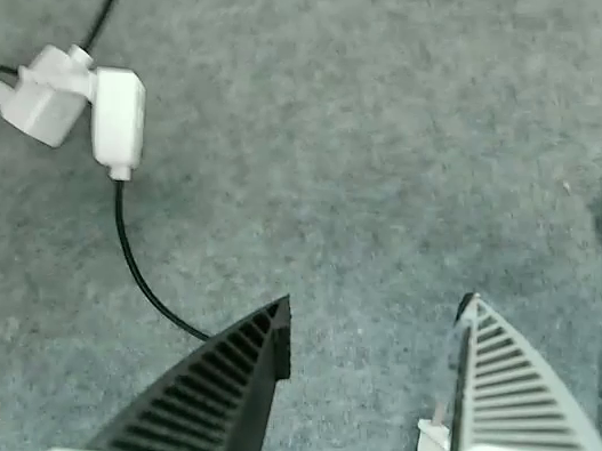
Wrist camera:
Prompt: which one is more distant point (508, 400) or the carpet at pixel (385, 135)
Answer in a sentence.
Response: Between the carpet at pixel (385, 135) and point (508, 400), the one that lies farther from the camera is the carpet at pixel (385, 135).

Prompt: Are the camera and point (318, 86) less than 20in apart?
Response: Yes.

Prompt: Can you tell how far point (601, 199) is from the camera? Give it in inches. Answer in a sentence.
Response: Relative to the camera, point (601, 199) sits at a depth of 9.9in.

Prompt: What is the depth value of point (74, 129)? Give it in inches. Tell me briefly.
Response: The z-distance from the camera to point (74, 129) is 12.2in.

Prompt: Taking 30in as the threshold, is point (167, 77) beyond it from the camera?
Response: No.

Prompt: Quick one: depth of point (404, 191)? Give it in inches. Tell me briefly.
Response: In camera coordinates, point (404, 191) has a depth of 10.6in.

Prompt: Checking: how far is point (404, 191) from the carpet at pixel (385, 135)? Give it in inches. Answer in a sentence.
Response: distance from point (404, 191) to the carpet at pixel (385, 135) is roughly 1.3in

